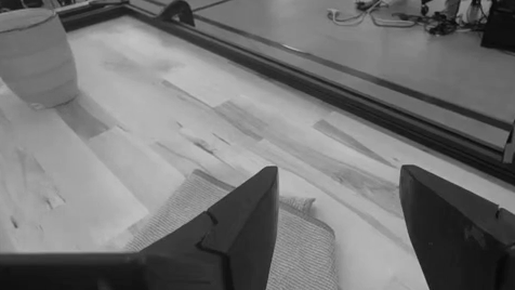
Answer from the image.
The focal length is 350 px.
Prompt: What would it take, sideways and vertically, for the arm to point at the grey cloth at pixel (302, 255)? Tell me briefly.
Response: Move the gripper 1.4 cm left and 12.0 cm down.

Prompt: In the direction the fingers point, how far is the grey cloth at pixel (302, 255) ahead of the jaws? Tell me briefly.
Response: The grey cloth at pixel (302, 255): 9.9 cm.

